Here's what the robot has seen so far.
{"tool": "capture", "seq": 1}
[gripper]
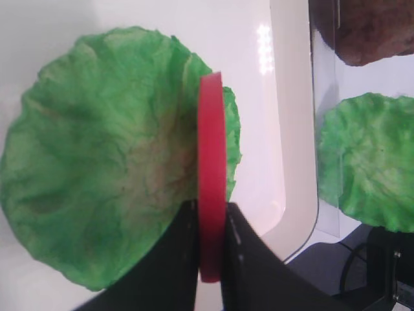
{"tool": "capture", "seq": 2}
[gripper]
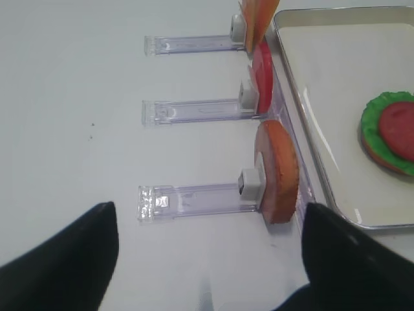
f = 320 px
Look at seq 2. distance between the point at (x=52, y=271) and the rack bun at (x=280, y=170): 20.2 cm
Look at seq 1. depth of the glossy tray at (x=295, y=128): 23.5 cm
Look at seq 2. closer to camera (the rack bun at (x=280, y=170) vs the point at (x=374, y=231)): the rack bun at (x=280, y=170)
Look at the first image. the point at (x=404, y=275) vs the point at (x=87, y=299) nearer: the point at (x=87, y=299)
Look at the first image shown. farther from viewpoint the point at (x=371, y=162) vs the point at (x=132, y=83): the point at (x=371, y=162)
